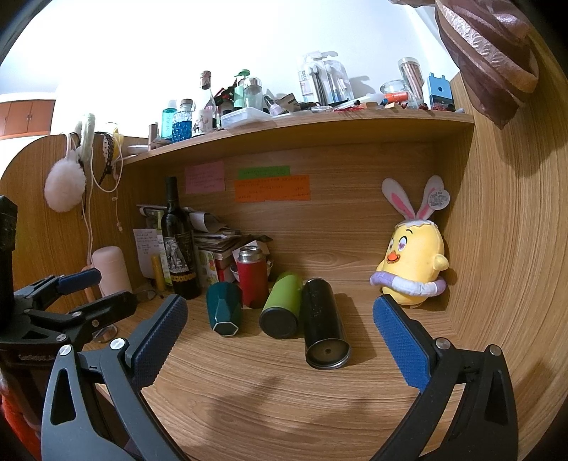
compared to the red flask, the yellow plush chick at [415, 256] is more to the right in this shot.
Moving the yellow plush chick over to the green tumbler requires a horizontal shift in the frame to the left.
